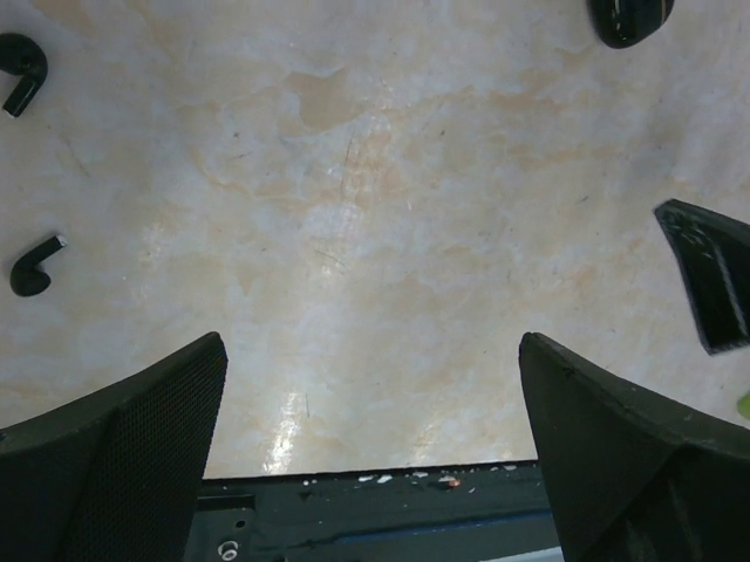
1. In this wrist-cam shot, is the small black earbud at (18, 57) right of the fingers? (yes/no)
no
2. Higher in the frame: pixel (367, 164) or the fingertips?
pixel (367, 164)
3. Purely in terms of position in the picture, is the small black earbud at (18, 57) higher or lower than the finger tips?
higher
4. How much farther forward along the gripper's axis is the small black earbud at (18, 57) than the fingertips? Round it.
11 cm
